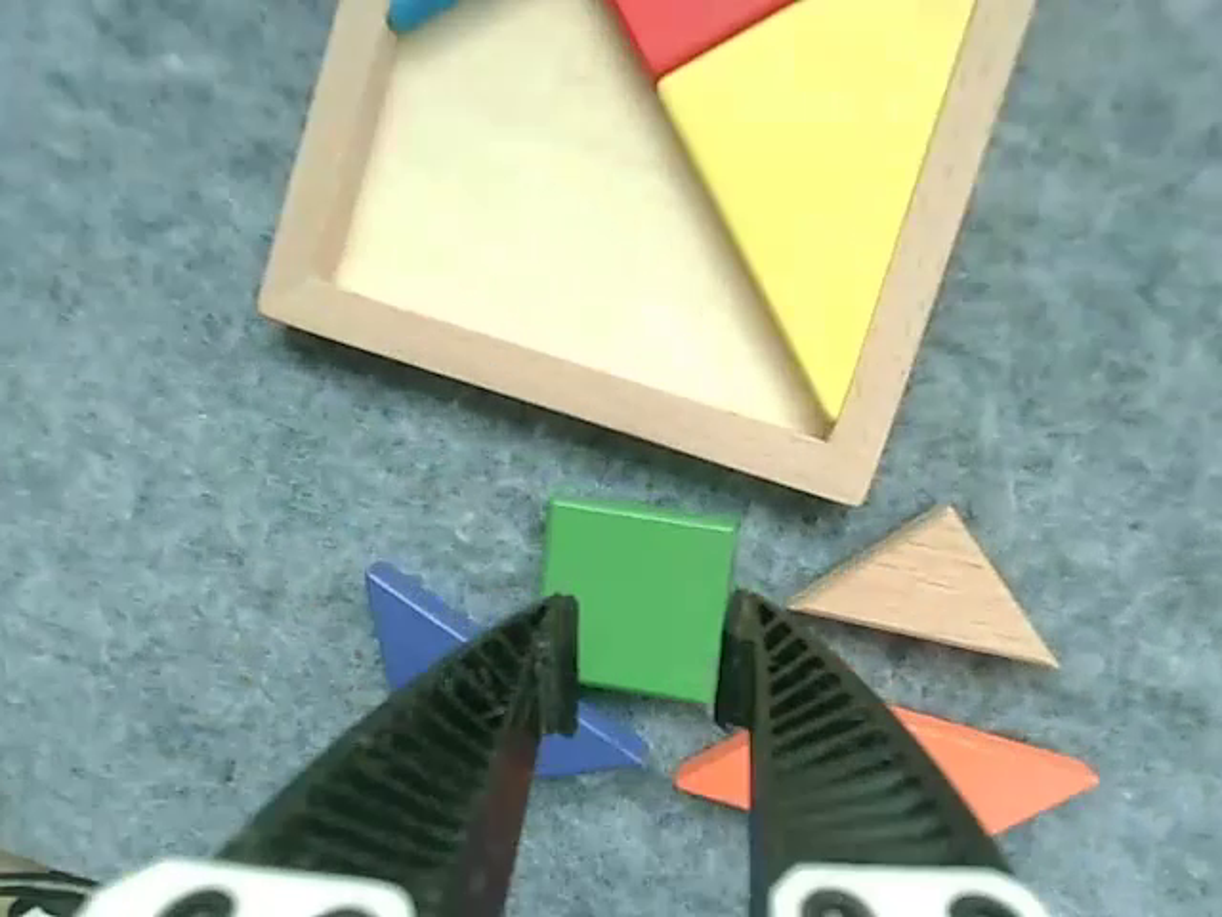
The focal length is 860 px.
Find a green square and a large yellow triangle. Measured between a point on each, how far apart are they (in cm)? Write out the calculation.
Green square: pixel (640, 575), depth ≈ 15.8 cm
Large yellow triangle: pixel (841, 172), depth ≈ 15.2 cm
Gap across the image ≈ 8.0 cm
Depth gap = 15.8 - 15.2 = 0.6 cm
Distance = sqrt(gap across the image^2 + depth gap^2) = sqrt(8.0^2 + 0.6^2) = 8.0 cm
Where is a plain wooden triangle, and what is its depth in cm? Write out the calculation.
Position in the image: (927, 583)
Opposite edges: (920, 639), (950, 507)
Apparent size = sqrt((950 - 920)^2 + (639 - 507)^2) = 135 px
Actual size ≈ 2.4 cm
Depth = focal length * actual size / apparent size = 860 * 2.4 / 135 = 15.3 cm
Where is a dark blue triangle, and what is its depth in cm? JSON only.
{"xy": [411, 619], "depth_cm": 16.6}
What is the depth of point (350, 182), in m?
0.168
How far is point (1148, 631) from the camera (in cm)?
15.7
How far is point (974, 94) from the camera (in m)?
0.149
